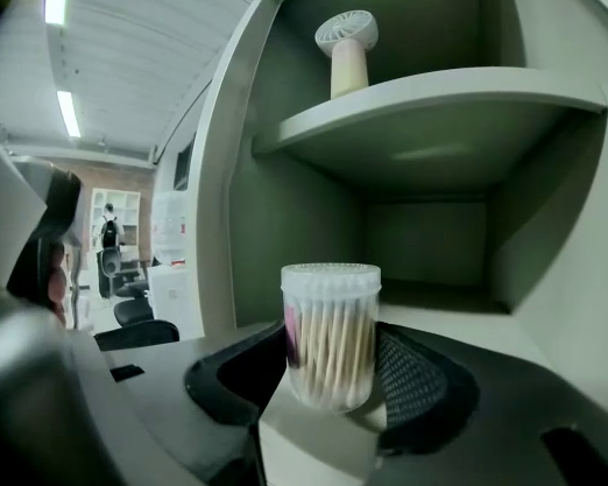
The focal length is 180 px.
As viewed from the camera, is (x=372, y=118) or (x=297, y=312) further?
(x=372, y=118)

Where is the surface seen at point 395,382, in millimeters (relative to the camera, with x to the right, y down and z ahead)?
(41, 68, 65)

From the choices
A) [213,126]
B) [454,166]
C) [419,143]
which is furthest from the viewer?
[454,166]

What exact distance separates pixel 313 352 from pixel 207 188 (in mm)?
118

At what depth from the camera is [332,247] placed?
0.310m

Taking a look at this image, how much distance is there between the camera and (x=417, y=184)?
0.274 metres

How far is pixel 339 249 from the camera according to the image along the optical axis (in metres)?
0.332

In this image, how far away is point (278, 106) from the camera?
17.9cm

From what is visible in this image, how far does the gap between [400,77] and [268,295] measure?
466 mm

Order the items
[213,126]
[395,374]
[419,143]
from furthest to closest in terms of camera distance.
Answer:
[419,143], [213,126], [395,374]

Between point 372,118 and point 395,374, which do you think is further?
point 372,118

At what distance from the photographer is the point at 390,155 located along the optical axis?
170mm

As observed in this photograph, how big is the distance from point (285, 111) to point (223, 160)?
0.130 meters

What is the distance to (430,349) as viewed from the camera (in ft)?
0.169

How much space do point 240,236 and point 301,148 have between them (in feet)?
0.375

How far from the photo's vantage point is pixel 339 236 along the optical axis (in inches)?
12.92

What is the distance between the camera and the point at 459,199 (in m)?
0.298

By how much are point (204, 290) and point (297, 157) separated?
18.0cm

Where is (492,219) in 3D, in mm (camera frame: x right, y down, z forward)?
(370, -42, 230)

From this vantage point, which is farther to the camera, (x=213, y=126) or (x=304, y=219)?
(x=304, y=219)

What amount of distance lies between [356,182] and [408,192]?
0.143m

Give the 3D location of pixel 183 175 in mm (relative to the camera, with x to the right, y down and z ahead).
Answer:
(-2094, -1106, 2673)

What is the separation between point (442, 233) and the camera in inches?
13.09
